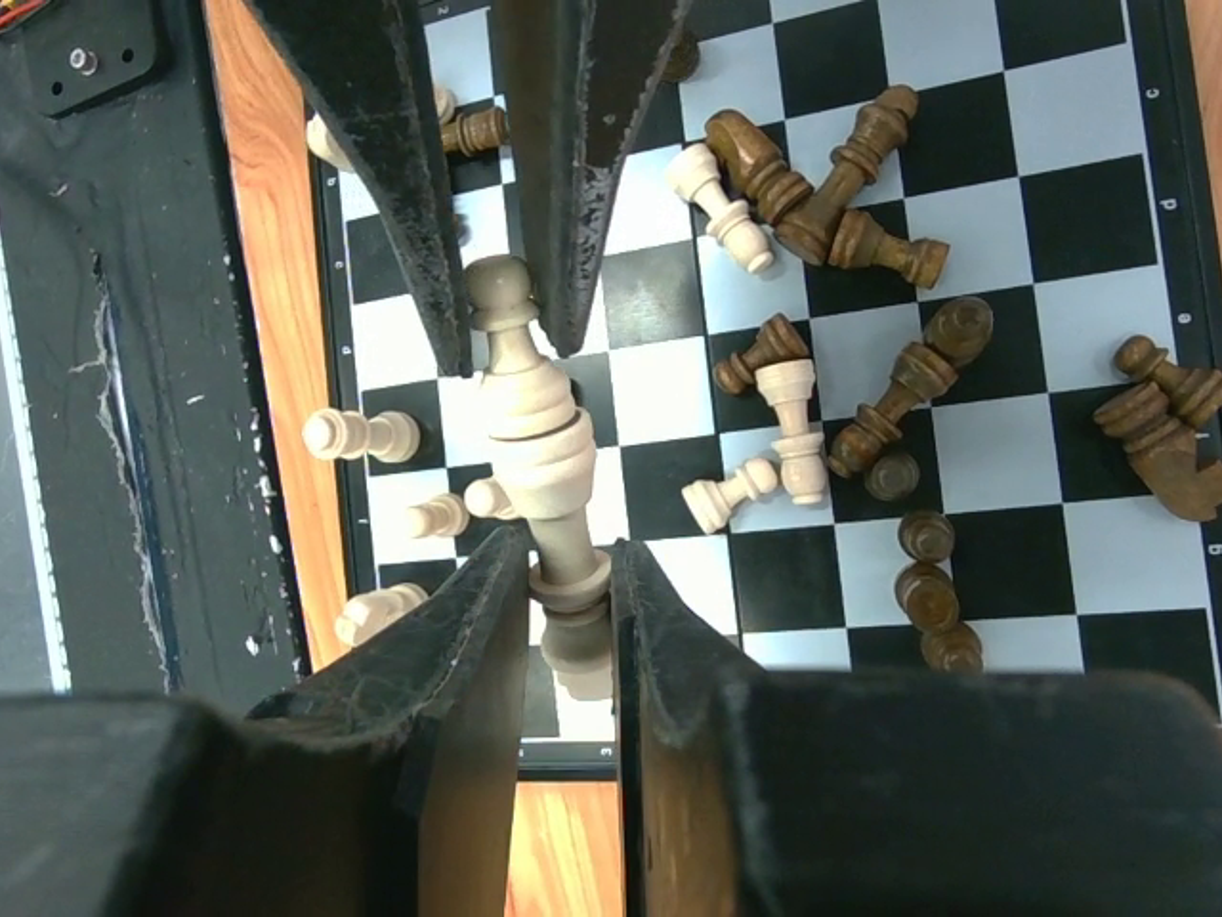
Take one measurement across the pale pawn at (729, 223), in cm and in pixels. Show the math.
True size ~ 4.3 cm
Edges: (680, 154), (762, 269)
Size in the image = sqrt((762 - 680)**2 + (269 - 154)**2) = 141 px
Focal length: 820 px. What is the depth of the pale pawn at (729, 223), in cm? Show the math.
Depth = focal length * true size / size in the image = 820 * 4.3 / 141 = 25.0 cm
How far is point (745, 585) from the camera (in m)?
0.257
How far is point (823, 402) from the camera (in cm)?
25.0
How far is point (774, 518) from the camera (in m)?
0.254
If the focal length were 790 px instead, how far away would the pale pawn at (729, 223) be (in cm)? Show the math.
Depth = focal length * true size / size in the image = 790 * 4.3 / 141 = 24.1 cm
